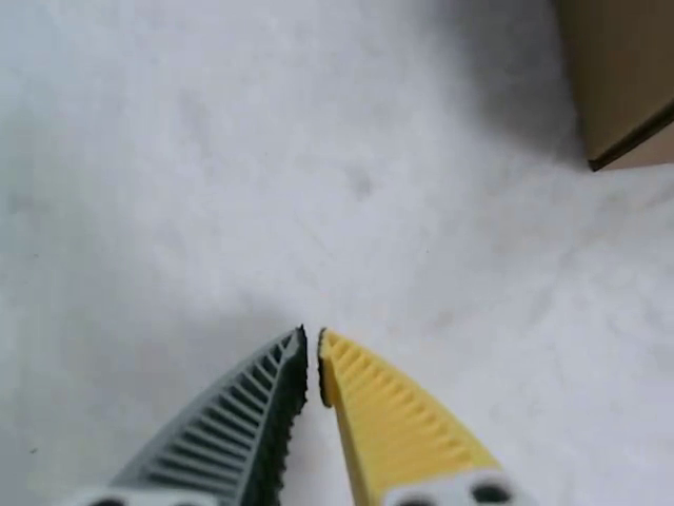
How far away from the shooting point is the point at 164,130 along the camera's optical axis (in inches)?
7.37

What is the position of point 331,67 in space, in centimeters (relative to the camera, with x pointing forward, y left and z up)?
(18.7, 0.3, 7.3)

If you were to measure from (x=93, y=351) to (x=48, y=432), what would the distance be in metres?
0.032

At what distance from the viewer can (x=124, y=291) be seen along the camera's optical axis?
0.178m

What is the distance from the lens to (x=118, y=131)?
18.8 centimetres

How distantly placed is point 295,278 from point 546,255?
8.9 cm

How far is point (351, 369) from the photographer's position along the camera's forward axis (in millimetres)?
116

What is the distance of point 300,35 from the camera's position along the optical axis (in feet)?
0.621

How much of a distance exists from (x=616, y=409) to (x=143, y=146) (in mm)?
194

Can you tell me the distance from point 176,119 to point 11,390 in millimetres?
118

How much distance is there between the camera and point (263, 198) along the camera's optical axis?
17.9 cm

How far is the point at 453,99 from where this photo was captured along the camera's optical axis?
180mm

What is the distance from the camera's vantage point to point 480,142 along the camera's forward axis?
0.177 metres

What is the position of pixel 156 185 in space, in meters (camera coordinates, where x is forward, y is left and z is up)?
(0.184, 0.070, 0.027)

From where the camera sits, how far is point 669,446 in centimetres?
15.2

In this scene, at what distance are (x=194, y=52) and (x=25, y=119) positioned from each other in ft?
0.240

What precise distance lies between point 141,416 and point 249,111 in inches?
4.71

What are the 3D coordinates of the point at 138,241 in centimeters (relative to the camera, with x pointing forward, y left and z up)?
(18.1, 7.6, 0.5)
